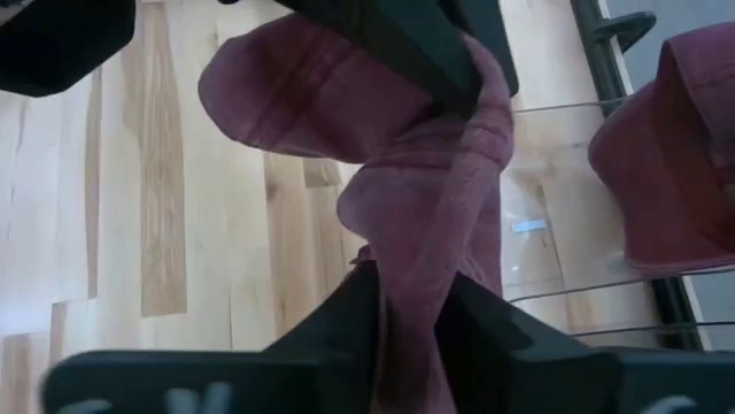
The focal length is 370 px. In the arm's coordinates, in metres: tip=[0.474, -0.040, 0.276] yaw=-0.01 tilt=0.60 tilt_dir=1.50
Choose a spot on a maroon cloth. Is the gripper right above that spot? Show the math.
Maroon cloth: pixel (662, 160)
Where the gripper would land: (405, 272)
Gap right in the picture ≈ 0.264 m
Gap up in the picture ≈ 0.115 m
Picture right, in the arm's axes = (cos(yaw), sin(yaw)) = (cos(-0.01), sin(-0.01)) = (1.000, -0.010)
Picture up, in the arm's axes = (-sin(yaw), cos(yaw)) = (0.010, 1.000)
Move = gap right × picture right + gap up × picture up = 0.264 × (1.000, -0.010) + 0.115 × (0.010, 1.000) = (0.265, 0.112) m
New position = tip + move = (0.474, -0.040) + (0.265, 0.112) = (0.739, 0.072) m
Distance to move = √(0.265² + 0.112²) = 0.288 m
Lined up (within 0.02 m)? 0.288 ≥ 0.02, so no
